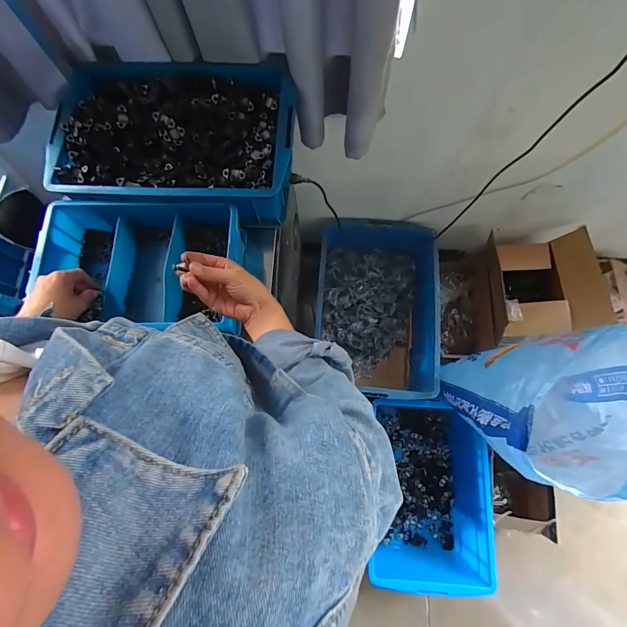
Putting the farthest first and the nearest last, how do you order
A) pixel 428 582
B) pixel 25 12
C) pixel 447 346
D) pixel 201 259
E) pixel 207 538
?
pixel 447 346 > pixel 428 582 > pixel 25 12 > pixel 201 259 > pixel 207 538

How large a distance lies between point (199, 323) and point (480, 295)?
1.367 meters

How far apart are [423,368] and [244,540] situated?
123.0 cm

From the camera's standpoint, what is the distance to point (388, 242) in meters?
1.346

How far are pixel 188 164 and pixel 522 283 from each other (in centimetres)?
130.9

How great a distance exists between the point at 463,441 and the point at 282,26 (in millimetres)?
1470

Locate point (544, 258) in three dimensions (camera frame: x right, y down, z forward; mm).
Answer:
(907, -217, 1325)

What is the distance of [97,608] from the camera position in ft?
0.396

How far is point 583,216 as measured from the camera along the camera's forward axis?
1.215m

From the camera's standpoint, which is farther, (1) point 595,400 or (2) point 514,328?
(2) point 514,328

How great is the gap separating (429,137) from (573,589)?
1.861m

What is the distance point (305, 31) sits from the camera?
1.881 ft

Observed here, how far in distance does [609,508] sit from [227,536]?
6.235 ft

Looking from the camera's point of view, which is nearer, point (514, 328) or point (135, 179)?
point (135, 179)

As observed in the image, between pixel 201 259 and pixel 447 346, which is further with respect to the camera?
pixel 447 346

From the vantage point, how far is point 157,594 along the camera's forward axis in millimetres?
122

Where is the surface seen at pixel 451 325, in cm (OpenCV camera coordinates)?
(59.2, 5.1, 145.3)

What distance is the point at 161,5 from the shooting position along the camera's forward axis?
55.4 centimetres

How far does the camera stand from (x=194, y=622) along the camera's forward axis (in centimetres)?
12.0

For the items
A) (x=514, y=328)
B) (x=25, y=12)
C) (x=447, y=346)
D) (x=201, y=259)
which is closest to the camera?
(x=201, y=259)

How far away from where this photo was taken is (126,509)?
144mm

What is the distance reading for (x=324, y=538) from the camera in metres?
0.165

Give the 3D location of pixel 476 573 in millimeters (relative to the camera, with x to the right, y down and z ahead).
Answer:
(541, 861, 1118)
